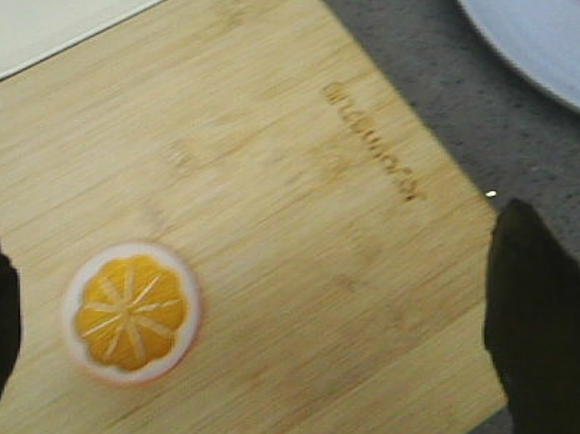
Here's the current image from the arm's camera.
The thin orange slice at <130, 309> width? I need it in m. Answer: 0.056
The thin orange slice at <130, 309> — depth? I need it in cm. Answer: 29.0
